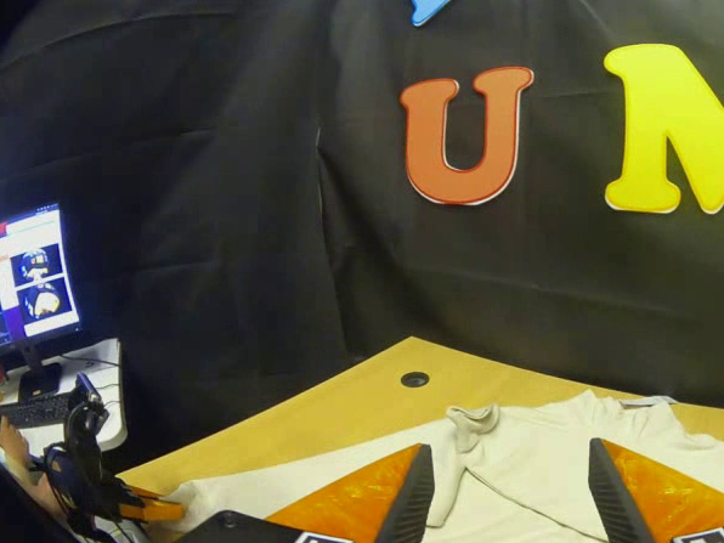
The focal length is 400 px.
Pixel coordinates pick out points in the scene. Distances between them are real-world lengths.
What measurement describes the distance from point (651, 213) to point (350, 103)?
2.537 ft

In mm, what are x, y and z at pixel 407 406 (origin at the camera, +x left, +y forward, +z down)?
(-66, 646, 267)

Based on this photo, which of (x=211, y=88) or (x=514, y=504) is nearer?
(x=514, y=504)

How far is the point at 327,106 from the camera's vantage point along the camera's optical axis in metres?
0.98

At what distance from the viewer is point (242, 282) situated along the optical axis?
98.7 centimetres

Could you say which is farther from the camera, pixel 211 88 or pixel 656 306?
pixel 211 88

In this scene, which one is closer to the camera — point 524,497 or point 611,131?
point 524,497

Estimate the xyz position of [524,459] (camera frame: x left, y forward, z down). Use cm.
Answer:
(-19.7, 44.0, 29.6)

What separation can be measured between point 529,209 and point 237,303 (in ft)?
2.50

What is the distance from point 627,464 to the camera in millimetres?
95

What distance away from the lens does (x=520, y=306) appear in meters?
0.69

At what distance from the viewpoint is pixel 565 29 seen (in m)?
0.49

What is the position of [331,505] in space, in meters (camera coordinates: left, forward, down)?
(0.018, 0.104, 0.082)

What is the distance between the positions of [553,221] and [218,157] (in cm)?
82.2

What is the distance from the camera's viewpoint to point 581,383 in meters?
0.61

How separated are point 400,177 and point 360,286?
0.36m

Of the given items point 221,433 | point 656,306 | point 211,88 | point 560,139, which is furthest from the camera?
point 211,88

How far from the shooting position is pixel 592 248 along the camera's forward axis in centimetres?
55.2

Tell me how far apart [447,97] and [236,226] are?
2.007 ft

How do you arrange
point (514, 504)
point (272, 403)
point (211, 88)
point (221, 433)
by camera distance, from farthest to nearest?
1. point (272, 403)
2. point (211, 88)
3. point (221, 433)
4. point (514, 504)

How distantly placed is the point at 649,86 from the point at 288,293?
962mm

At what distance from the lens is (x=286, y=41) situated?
0.90 m

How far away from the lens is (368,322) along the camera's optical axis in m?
1.08
